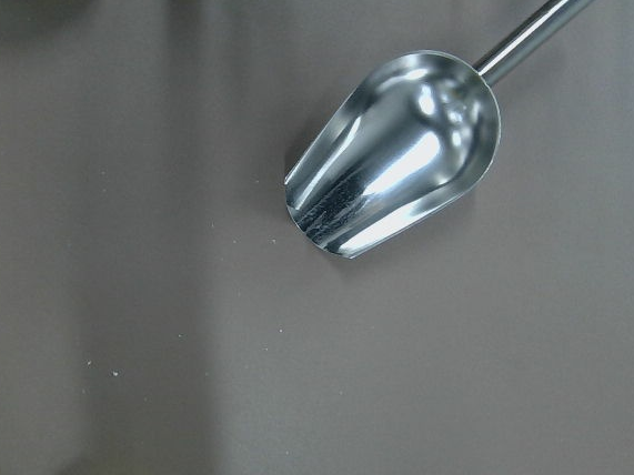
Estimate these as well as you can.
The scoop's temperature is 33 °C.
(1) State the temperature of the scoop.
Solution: The scoop's temperature is 33 °C.
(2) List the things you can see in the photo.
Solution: A shiny scoop with a handle is lying on a plain grey-brown surface with a few tiny pale specks.
(3) how far away is point (428, 350) from the camera in this shot
Round it.
Solution: 37 cm.
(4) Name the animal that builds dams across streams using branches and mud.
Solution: The beaver
(5) Tell me the distance between the camera and point (194, 82). Round it.
Solution: 36 cm.
(6) Estimate the camera's range to the metal scoop at pixel (398, 157). Round it.
Solution: 34 cm.
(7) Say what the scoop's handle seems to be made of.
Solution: The handle seems to be made of metal, perhaps stainless steel.
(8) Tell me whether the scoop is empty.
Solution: Yes, the scoop is empty.
